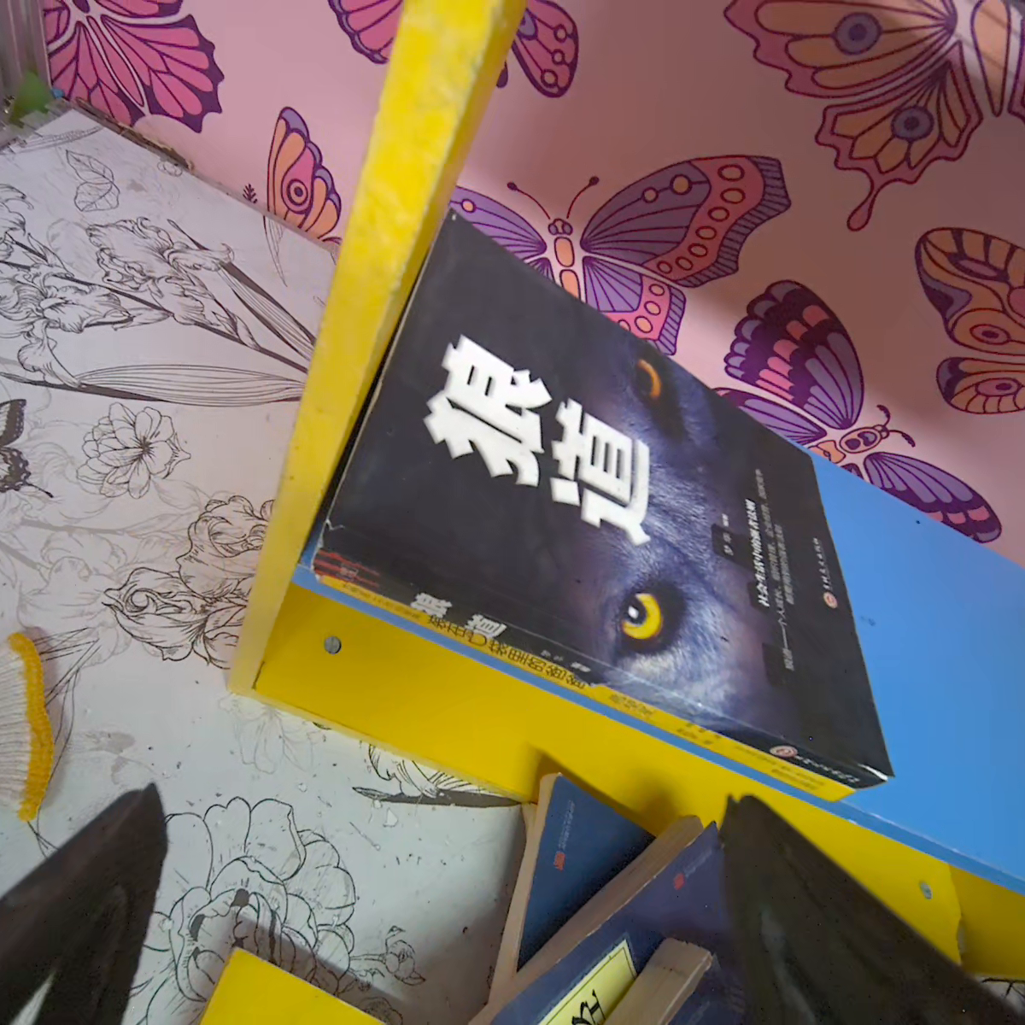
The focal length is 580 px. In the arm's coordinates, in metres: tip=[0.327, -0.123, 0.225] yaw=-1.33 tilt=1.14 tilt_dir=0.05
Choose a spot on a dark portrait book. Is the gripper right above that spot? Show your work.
Dark portrait book: at (565, 510)
Where the gripper would land: (252, 906)
Error right in the picture: about 0.058 m
Error up in the picture: about 0.098 m
Picture right, in the arm's axes = (cos(yaw), sin(yaw)) = (cos(-1.33), sin(-1.33)) = (0.238, -0.971)
Picture up, in the arm's axes = (-sin(yaw), cos(yaw)) = (0.971, 0.238)
Move = error right * picture right + error up * picture up = 0.058 * (0.238, -0.971) + 0.098 * (0.971, 0.238) = (0.109, -0.033) m
Goal = tip + move = (0.327, -0.123) + (0.109, -0.033) = (0.436, -0.156) m
Distance to move = sqrt(0.109^2 + (-0.033)^2) = 0.114 m
Lined up (within 0.02 m)? 0.114 >= 0.02, so no
